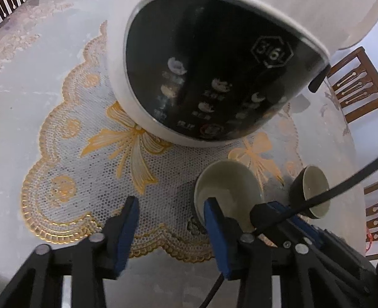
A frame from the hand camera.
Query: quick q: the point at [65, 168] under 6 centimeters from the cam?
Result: no
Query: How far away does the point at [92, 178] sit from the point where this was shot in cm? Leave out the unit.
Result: 13.2
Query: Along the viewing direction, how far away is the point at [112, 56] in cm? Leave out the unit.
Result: 10.3
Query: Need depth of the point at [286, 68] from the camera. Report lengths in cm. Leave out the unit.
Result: 7.0
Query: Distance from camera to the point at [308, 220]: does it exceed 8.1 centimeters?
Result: yes
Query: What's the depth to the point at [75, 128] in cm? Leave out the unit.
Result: 14.2
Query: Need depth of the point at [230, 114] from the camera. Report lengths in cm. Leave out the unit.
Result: 10.1
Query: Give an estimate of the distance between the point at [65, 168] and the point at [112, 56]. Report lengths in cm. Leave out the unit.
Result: 9.4
